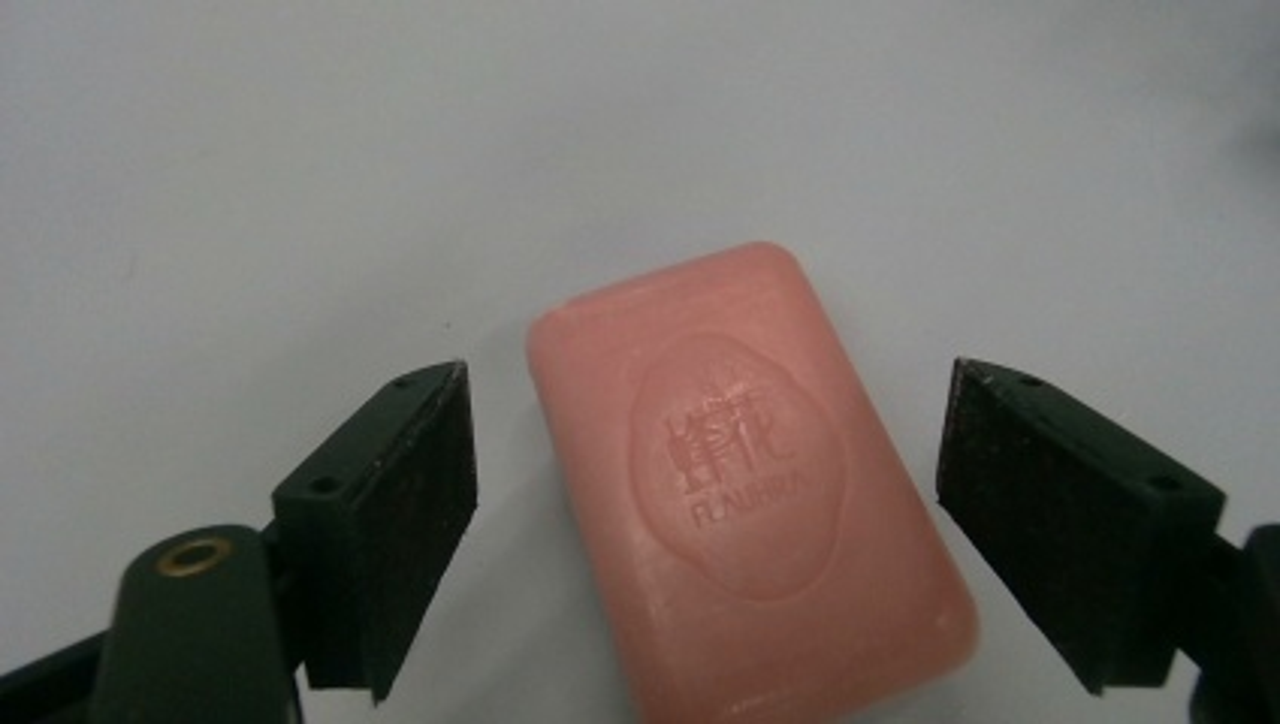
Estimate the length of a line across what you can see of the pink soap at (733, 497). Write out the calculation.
Physical span ≈ 5.1 cm
Edges: (589, 546), (889, 446)
Span in pixels = √((889 − 589)² + (546 − 446)²) = 316 px
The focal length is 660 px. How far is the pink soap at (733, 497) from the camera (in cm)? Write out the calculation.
Distance = focal length × physical span ÷ span in pixels = 660 × 5.1 ÷ 316 = 10.7 cm
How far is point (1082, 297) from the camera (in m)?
0.14
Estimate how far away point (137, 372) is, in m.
0.14
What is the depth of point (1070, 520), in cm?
7.3
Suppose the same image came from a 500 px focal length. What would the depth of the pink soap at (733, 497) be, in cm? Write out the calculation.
Distance = focal length × physical span ÷ span in pixels = 500 × 5.1 ÷ 316 = 8.1 cm
